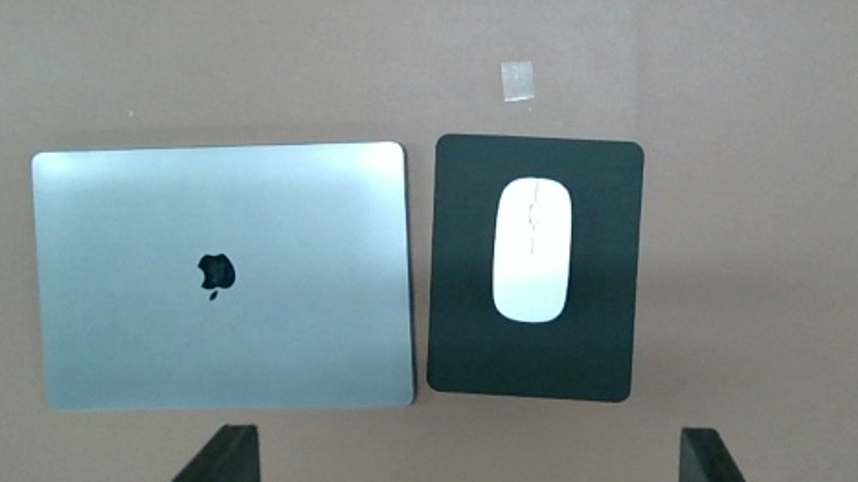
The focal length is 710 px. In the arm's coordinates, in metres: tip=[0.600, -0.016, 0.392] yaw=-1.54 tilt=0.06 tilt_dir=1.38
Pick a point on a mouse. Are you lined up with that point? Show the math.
Mouse: at (533, 227)
Going straight down, the gripper lands at: (534, 216)
Offset right in the image ≈ 0.000 m
Offset up in the image ≈ -0.008 m
Image right, in the arm's axes = (cos(yaw), sin(yaw)) = (cos(-1.54), sin(-1.54)) = (0.031, -1.000)
Image up, in the arm's axes = (-sin(yaw), cos(yaw)) = (1.000, 0.031)
Move = offset right * image right + offset up * image up = 0.000 * (0.031, -1.000) + (-0.008) * (1.000, 0.031) = (-0.008, 0.000) m
Goal = tip + move = (0.600, -0.016) + (-0.008, 0.000) = (0.592, -0.016) m
Length of the move = sqrt((-0.008)^2 + 0.000^2) = 0.008 m
Lined up (within 0.02 m)? 0.008 < 0.02, so yes
